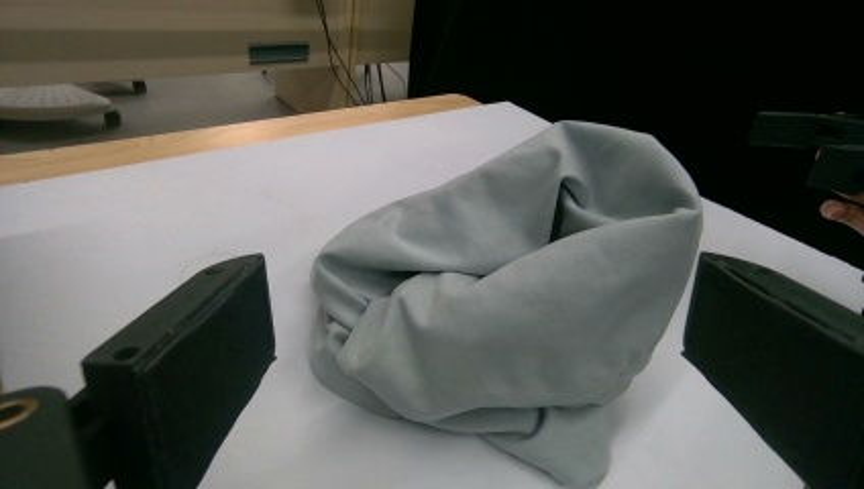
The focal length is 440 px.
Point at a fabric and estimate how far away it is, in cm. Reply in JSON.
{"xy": [500, 288], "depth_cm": 20.3}
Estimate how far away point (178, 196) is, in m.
0.36
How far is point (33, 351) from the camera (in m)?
0.23
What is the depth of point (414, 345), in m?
0.21
